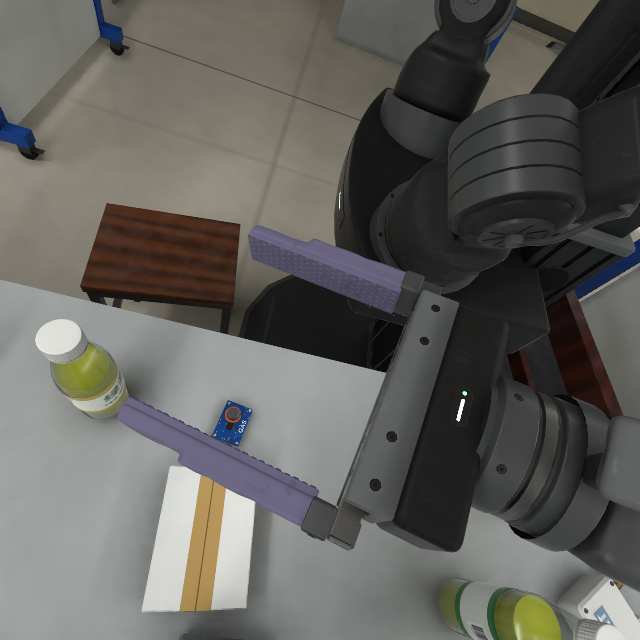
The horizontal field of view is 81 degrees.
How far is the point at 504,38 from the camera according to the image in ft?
11.188

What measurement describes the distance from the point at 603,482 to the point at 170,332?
483 mm

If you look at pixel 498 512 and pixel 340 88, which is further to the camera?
pixel 340 88

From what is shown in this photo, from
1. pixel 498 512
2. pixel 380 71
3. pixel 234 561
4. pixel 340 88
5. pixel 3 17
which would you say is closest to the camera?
pixel 498 512

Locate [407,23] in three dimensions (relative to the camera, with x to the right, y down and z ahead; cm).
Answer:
(56.6, -191.8, 242.7)

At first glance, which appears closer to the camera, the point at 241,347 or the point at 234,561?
the point at 234,561

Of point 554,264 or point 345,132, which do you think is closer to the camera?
point 554,264

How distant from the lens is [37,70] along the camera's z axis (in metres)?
1.461

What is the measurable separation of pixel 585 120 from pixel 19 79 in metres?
1.856

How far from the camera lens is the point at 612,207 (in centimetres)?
30.8

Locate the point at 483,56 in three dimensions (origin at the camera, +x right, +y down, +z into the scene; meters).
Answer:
(0.240, -0.387, 0.550)

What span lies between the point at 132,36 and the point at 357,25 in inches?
55.20

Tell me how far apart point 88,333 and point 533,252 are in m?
0.620

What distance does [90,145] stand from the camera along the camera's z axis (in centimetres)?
157.4

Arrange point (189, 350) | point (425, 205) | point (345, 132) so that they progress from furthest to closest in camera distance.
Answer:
point (345, 132) → point (189, 350) → point (425, 205)

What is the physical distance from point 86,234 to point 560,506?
5.250ft

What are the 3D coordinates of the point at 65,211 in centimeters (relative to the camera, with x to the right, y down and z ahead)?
(-94.8, -40.4, 139.7)

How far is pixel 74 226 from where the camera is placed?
137.8 centimetres

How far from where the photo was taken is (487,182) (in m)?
0.308

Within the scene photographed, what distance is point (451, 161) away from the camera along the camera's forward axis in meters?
0.354

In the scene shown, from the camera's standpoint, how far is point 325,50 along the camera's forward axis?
2.458 m

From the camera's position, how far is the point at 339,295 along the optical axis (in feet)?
4.064

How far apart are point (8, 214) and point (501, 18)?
1.582 meters
